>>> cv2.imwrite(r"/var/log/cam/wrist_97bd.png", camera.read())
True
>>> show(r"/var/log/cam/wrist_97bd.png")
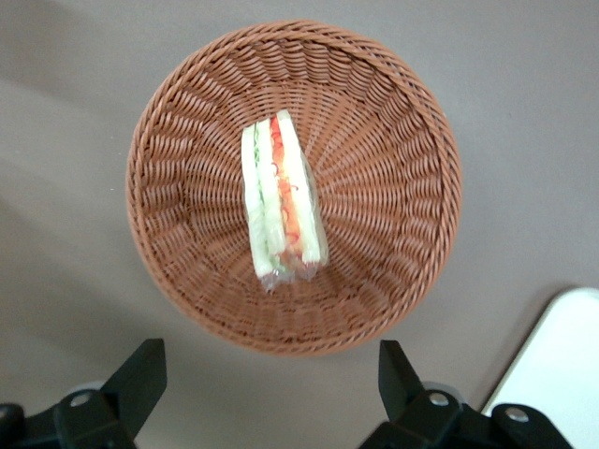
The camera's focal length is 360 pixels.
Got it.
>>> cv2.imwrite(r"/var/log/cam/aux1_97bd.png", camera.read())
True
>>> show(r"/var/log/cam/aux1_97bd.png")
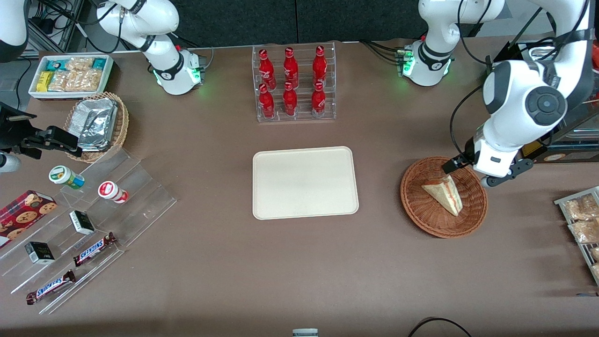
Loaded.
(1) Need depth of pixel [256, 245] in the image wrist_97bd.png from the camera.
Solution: 256 mm.
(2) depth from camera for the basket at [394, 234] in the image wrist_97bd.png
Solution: 359 mm.
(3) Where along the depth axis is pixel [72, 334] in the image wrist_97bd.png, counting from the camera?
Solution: 417 mm.
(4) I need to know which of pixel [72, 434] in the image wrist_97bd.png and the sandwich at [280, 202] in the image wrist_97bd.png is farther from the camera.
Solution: The sandwich at [280, 202] in the image wrist_97bd.png.
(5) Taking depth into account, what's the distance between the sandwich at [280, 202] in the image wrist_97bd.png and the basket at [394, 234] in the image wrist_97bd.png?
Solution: 143 mm.
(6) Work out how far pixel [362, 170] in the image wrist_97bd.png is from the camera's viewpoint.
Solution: 346 mm.
